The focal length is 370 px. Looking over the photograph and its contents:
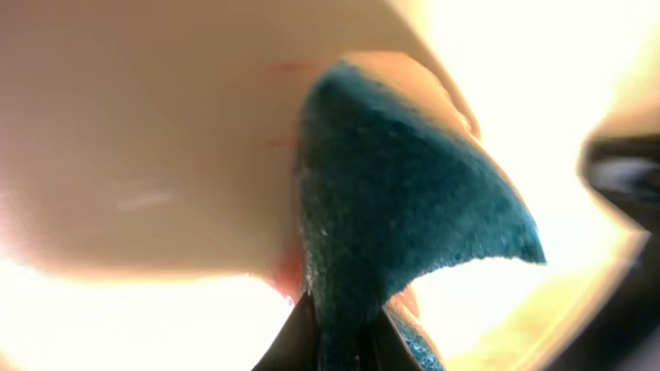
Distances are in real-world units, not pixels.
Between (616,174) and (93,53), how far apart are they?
0.132 metres

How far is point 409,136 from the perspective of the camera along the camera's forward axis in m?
0.089

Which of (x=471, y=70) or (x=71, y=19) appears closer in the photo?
(x=71, y=19)

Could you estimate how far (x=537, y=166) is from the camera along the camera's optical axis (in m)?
0.107

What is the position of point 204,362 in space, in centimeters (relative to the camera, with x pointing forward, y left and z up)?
(10.3, 3.5, -4.9)

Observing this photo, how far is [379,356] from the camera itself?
0.062 metres

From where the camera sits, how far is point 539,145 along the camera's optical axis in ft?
0.343

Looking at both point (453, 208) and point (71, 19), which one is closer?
point (71, 19)

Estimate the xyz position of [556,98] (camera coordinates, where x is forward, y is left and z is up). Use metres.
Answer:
(0.100, -0.063, 0.024)

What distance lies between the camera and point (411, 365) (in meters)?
0.059

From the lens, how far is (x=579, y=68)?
0.103m

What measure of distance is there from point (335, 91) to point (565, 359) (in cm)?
15.7

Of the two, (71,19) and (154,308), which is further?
(154,308)

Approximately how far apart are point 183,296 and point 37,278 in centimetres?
3.1

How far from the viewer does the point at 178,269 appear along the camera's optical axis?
0.090 meters

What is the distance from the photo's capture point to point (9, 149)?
7.1cm

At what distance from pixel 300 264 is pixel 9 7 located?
7.9cm

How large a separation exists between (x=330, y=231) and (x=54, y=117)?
60 mm

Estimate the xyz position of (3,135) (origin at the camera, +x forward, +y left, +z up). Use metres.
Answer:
(0.069, 0.061, 0.009)

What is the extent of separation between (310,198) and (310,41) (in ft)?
0.120

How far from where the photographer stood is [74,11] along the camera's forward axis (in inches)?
2.58
